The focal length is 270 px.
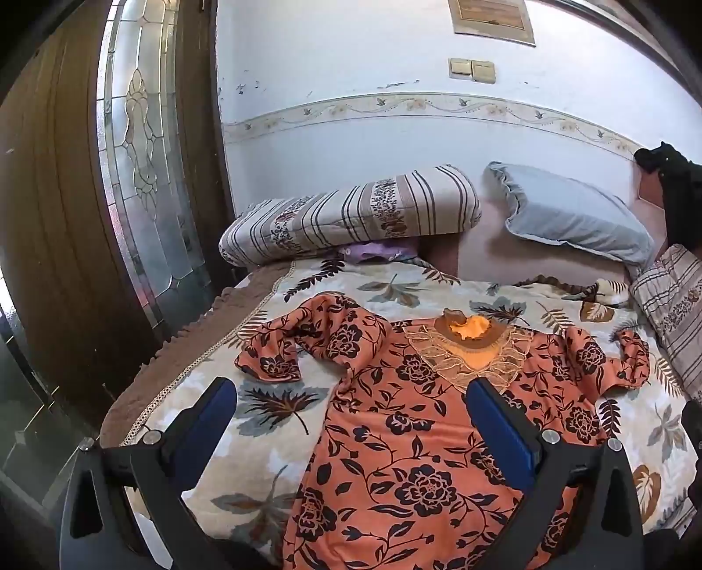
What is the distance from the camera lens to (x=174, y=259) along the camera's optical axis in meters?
0.861

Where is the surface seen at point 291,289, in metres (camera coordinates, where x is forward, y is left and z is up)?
(0.704, 0.153, 0.030)

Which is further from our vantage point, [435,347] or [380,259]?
[380,259]

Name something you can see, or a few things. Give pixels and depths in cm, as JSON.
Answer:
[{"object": "blue-grey pillow", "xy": [571, 214], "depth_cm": 50.5}, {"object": "leaf-patterned bedspread", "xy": [263, 403], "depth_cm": 39.2}, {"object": "purple cloth", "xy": [377, 251], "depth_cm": 69.7}]

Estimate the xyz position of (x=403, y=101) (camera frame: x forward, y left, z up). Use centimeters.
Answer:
(77.1, -19.8, 73.0)

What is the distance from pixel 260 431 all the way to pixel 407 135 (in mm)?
1003

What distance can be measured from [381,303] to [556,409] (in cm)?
44.2

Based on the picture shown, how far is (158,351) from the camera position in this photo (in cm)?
48.8

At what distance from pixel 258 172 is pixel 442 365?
111.7 cm

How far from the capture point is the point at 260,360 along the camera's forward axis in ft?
1.416

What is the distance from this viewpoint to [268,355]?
444mm

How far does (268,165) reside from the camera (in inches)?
41.59

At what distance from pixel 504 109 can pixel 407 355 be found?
0.932 metres

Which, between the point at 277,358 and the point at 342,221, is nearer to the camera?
the point at 277,358

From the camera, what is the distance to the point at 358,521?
0.748 feet

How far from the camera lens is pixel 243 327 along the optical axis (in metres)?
0.576

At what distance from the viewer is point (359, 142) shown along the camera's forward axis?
0.907 metres

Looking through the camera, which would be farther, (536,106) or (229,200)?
(229,200)
